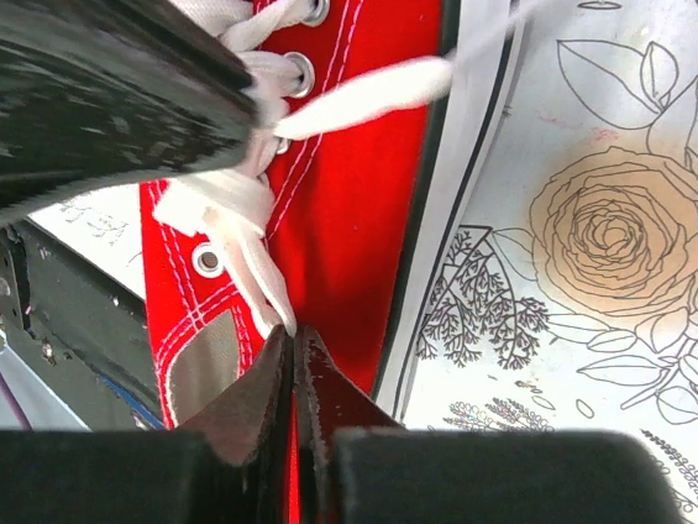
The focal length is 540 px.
What distance separates the spot at x=651, y=32 from the camera, in millimetres? Roughly is fine. Around 112mm.
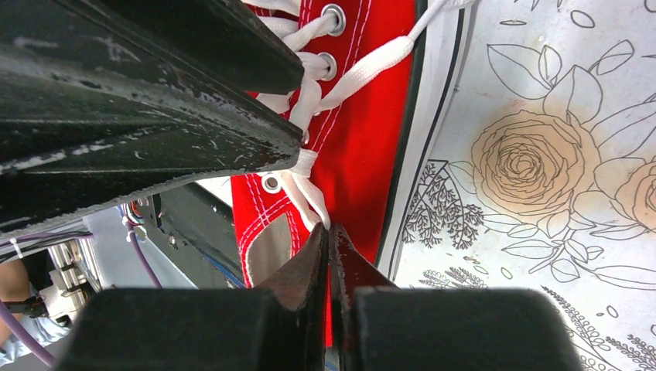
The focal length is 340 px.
What distance separates the spot at x=592, y=236 from the camera, in millimetres? Roughly is fine. Around 114mm.
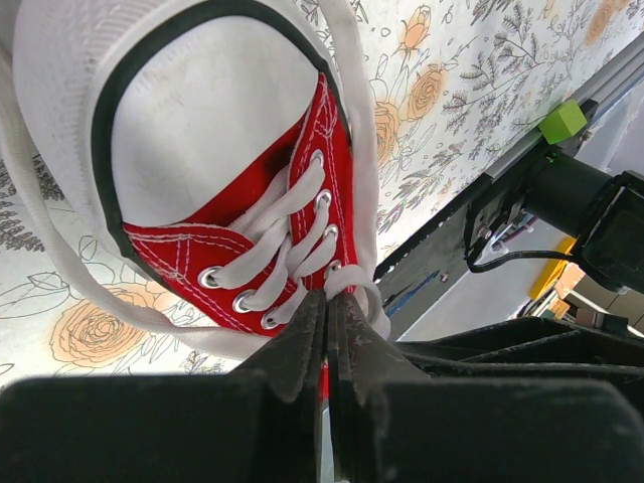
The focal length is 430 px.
What distance separates the spot at x=195, y=197 from the camera, in millimetres? Roughly is fine. Around 108mm.
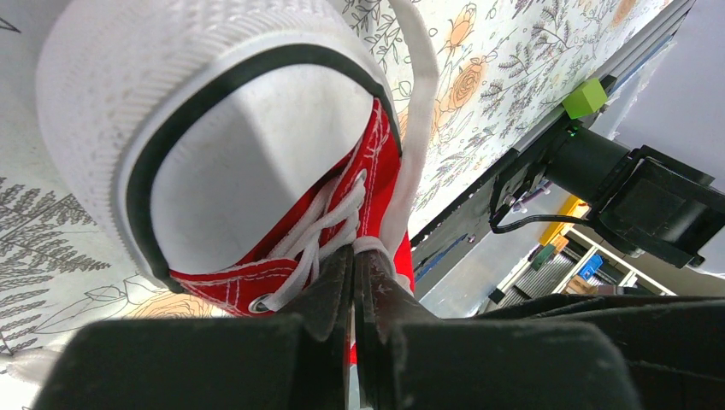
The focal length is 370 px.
What distance separates the spot at x=48, y=180 from the camera, in millimetres? Roughly is fine. Around 91mm.
